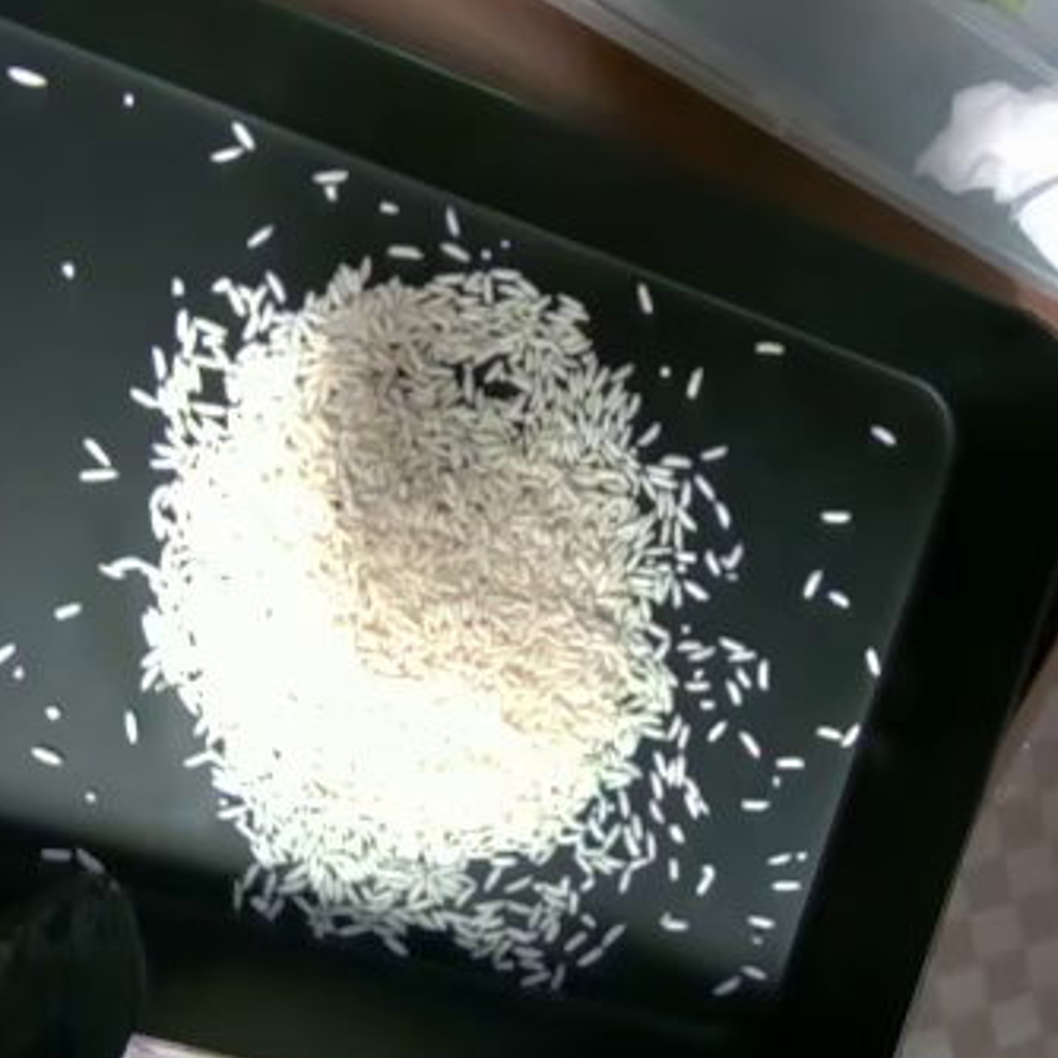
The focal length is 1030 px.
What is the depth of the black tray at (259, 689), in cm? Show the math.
True size: about 19.1 cm
Edges: (182, 1039), (400, 62)
Size in pixels = sqrt((400 - 182)^2 + (1039 - 62)^2) = 1001 px
Distance = focal length * true size / size in pixels = 1030 * 19.1 / 1001 = 19.7 cm
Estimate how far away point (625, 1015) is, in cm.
24.3
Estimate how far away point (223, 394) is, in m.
0.22
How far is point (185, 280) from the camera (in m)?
0.22
